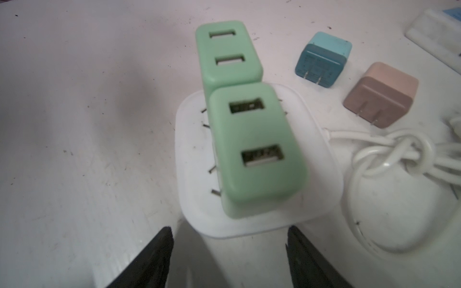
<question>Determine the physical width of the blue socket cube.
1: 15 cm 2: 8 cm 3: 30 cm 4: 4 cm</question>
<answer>4: 4 cm</answer>
